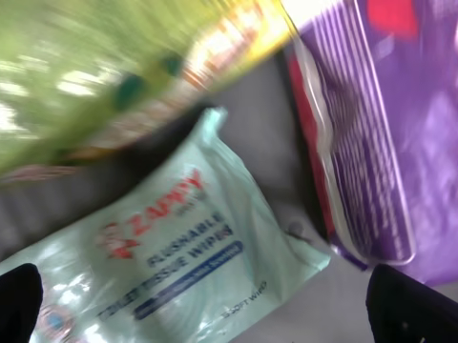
If the crinkled pale green wipes packet at (175, 267) is struck on the side facing toward the purple packet at (395, 65), which way does it get knocked from the camera's view, left or right? left
Suppose the picture is spun 180°: on which side of the purple packet at (395, 65) does the crinkled pale green wipes packet at (175, 267) land, right or left? right
Printing this photo line by line beginning at the top, would the crinkled pale green wipes packet at (175, 267) start printing later than the purple packet at (395, 65)? yes
